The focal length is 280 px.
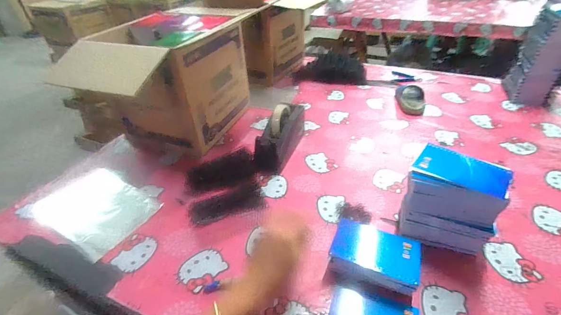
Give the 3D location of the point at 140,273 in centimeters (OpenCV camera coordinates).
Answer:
(-25.6, 21.2, 51.3)

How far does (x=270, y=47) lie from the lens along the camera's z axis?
41.79 inches

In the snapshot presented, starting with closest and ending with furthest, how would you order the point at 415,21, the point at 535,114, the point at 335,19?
the point at 535,114 → the point at 415,21 → the point at 335,19

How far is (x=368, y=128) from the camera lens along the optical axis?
33.92 inches

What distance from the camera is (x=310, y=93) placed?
106.4 cm

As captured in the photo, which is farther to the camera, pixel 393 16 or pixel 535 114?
pixel 393 16

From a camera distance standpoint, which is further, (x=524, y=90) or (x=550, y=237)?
(x=524, y=90)

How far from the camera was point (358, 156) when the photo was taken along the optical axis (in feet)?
2.49

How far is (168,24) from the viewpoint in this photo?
79.8 centimetres

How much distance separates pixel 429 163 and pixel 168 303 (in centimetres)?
49.4

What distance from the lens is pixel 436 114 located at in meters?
0.91

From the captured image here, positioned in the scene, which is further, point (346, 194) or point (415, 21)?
point (415, 21)

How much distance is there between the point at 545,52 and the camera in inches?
33.09

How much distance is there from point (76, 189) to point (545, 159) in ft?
3.97

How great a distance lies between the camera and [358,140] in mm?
818

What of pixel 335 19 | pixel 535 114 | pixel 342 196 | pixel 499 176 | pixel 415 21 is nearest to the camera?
pixel 499 176

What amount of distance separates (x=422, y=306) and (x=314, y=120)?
0.60 meters

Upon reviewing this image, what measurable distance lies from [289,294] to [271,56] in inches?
34.37

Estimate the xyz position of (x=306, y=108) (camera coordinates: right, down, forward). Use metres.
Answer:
(0.093, -0.172, 0.985)

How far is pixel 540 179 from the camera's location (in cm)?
66.4

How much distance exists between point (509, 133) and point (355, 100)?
458 mm

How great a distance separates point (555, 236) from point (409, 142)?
0.36 metres

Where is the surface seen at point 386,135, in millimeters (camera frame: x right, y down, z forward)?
(314, -64, 827)
